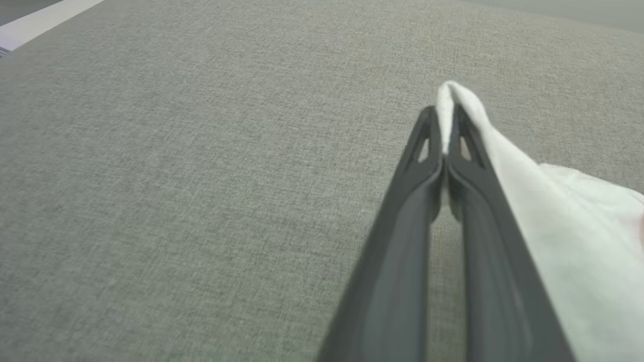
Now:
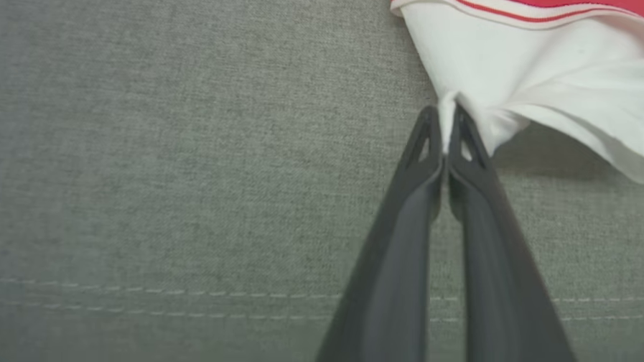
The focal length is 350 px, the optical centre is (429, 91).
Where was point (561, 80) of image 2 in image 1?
out of view
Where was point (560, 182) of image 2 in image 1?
out of view
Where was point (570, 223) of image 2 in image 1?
out of view
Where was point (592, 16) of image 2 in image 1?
out of view
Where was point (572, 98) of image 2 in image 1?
out of view
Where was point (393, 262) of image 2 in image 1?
on the gripper
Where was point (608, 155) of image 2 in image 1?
out of view
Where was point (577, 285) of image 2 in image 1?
out of view
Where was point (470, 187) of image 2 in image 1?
on the gripper
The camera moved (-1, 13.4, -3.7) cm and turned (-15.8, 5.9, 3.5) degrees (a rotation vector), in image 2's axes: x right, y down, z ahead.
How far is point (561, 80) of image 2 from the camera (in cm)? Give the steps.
Match in image 1: out of view, so can't triangulate
Depth ≈ 14.9 cm
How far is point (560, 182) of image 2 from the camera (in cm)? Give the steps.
Match in image 1: out of view, so can't triangulate
Depth ≈ 14.8 cm
